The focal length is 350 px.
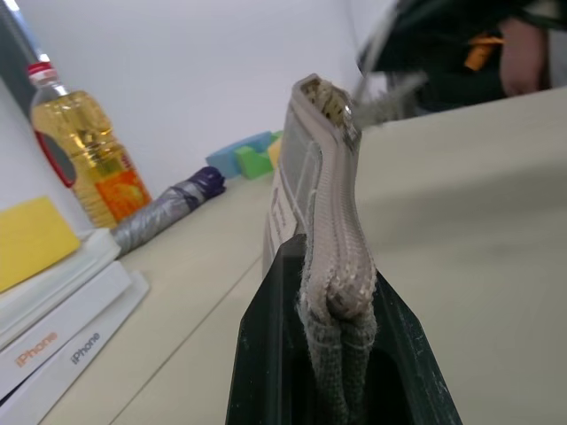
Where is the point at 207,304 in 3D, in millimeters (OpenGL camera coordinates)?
(-66, -80, -307)

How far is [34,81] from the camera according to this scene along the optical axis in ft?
1.639

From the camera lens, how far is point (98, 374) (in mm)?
274

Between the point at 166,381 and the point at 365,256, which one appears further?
the point at 166,381

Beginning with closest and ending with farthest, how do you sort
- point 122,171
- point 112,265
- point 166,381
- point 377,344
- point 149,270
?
point 377,344 < point 166,381 < point 112,265 < point 149,270 < point 122,171

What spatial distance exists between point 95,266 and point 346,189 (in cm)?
29.5

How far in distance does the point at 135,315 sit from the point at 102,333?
35mm

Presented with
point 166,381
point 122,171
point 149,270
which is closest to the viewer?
point 166,381

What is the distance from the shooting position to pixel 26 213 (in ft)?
0.910

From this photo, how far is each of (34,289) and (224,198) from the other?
33.5cm

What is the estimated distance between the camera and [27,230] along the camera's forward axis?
0.897ft

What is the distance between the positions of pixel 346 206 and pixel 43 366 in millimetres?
295

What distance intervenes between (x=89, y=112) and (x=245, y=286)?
40.8 centimetres

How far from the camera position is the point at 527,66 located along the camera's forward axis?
0.864m

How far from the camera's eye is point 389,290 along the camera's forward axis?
70 mm

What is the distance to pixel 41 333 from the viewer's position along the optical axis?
0.263 metres

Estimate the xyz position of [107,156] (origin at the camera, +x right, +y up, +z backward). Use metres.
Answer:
(-0.271, 0.089, -0.536)

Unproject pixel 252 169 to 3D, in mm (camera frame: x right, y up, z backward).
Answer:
(-53, 78, -618)

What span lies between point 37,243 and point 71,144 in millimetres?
302

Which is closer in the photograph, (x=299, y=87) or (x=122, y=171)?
(x=299, y=87)

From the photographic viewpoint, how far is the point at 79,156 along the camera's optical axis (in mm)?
525

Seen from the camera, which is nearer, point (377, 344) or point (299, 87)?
point (377, 344)

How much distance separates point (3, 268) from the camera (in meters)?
0.260
